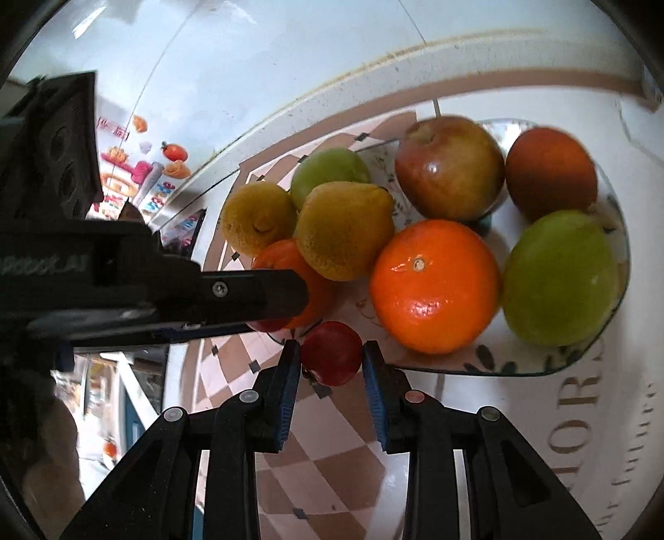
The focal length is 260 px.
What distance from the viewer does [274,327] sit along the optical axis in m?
0.125

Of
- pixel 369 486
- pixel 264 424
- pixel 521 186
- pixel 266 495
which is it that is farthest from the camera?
pixel 266 495

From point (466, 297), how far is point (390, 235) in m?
0.053

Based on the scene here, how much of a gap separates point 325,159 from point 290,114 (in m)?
0.184

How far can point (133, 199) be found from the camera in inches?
21.73

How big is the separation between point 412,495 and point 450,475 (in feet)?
0.034

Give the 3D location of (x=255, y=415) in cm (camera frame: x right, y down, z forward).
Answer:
(-2.4, 4.3, 7.3)

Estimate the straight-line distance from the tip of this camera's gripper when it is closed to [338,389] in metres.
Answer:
0.056

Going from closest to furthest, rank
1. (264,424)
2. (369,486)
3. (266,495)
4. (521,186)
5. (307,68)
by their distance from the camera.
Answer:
(264,424) < (521,186) < (369,486) < (266,495) < (307,68)

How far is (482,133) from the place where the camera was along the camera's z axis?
0.315 feet

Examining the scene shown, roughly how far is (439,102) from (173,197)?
60.0 centimetres

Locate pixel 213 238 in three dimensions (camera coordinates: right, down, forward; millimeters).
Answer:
(-184, -70, 369)

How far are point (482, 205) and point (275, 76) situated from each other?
283 mm

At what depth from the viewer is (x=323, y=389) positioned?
0.176m

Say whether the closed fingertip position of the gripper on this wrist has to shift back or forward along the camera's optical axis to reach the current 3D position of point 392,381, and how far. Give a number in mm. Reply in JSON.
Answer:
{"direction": "back", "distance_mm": 40}

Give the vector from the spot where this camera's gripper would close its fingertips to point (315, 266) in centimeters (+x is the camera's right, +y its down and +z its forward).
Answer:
(-0.9, -4.5, 0.7)

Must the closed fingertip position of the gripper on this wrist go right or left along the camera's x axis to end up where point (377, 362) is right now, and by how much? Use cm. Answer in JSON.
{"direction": "right", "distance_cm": 1.9}

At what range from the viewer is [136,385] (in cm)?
48.6

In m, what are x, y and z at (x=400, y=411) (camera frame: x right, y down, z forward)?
(0.023, 0.042, 0.074)

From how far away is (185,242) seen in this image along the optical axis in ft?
1.483

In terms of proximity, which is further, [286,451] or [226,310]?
[286,451]

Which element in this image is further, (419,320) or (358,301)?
(358,301)

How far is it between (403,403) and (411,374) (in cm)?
7.3

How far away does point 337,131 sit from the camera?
26.4 centimetres

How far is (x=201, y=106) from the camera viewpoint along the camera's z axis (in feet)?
0.894

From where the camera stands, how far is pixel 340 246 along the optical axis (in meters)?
0.123

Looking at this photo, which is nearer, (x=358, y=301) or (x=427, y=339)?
(x=427, y=339)
